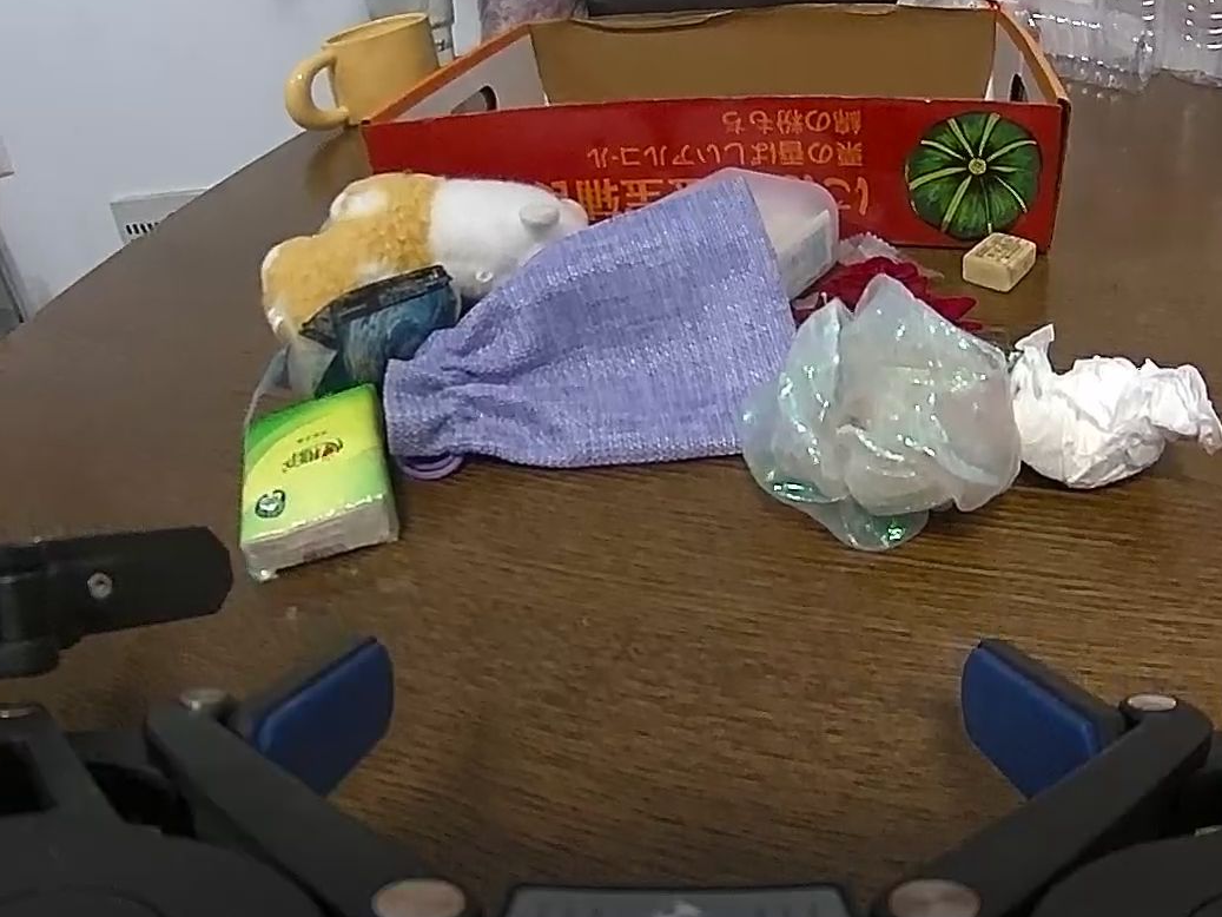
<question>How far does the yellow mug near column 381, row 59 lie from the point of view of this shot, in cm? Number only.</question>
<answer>64</answer>
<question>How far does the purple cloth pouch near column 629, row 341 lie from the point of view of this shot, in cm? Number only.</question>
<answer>29</answer>
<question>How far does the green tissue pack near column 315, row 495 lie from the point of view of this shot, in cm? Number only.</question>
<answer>25</answer>
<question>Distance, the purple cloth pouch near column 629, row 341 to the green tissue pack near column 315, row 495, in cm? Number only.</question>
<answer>11</answer>
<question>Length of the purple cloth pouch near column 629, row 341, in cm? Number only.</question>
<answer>14</answer>
